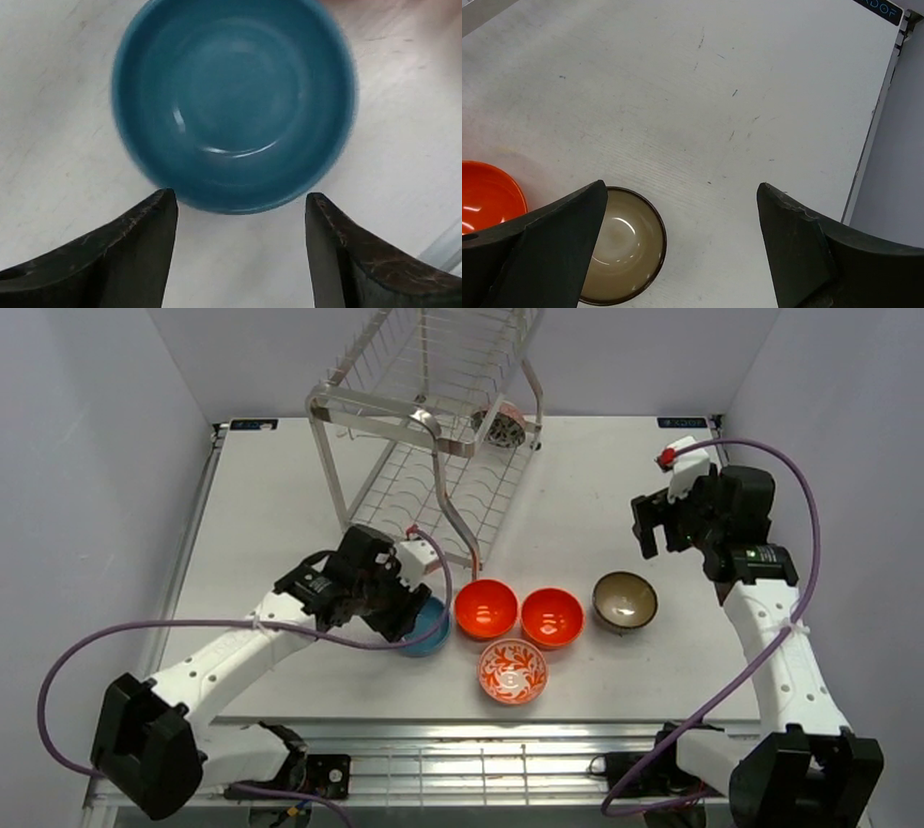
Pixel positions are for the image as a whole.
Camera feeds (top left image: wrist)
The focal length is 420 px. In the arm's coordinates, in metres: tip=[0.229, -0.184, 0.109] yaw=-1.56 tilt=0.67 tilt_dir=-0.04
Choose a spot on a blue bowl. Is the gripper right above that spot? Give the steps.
Blue bowl: pixel (233, 89)
Where the gripper would land: (240, 147)
Gap right in the image ≈ -0.004 m
Gap up in the image ≈ 0.033 m
Image right, in the arm's axes = (cos(yaw), sin(yaw)) = (cos(-1.56), sin(-1.56)) = (0.011, -1.000)
Image up, in the arm's axes = (-sin(yaw), cos(yaw)) = (1.000, 0.011)
Move = gap right × image right + gap up × image up = -0.004 × (0.011, -1.000) + 0.033 × (1.000, 0.011) = (0.033, 0.004) m
Target = tip + move = (0.229, -0.184) + (0.033, 0.004) = (0.262, -0.180) m
Length of the move = √(0.033² + 0.004²) = 0.033 m
Lined up (within 0.02 m)? 0.033 ≥ 0.02, so no
